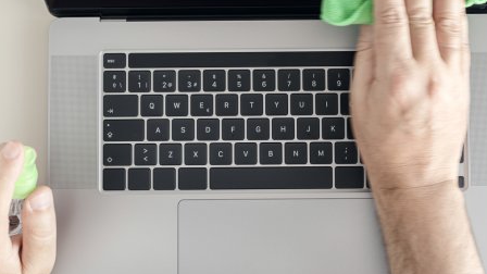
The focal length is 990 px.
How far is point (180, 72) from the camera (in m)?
0.761
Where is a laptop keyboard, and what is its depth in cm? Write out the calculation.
Location: (228, 121)
Edge pixels: (104, 121), (460, 173)
Size in pixels = √((460 − 104)² + (173 − 121)²) = 360 px
Actual size ≈ 27.6 cm
Depth = focal length × actual size / size in pixels = 990 × 27.6 / 360 = 75.9 cm
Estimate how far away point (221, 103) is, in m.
0.760
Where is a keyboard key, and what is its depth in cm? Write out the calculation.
Location: (271, 177)
Edge pixels: (211, 177), (332, 177)
Size in pixels = 332 − 211 = 121 px
Actual size ≈ 9.2 cm
Depth = focal length × actual size / size in pixels = 990 × 9.2 / 121 = 75.3 cm
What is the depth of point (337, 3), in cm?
72.9
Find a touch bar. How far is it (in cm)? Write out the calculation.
Location: (238, 60)
Edge pixels: (129, 60), (351, 60)
Size in pixels = 351 − 129 = 222 px
Actual size ≈ 17.1 cm
Depth = focal length × actual size / size in pixels = 990 × 17.1 / 222 = 76.3 cm
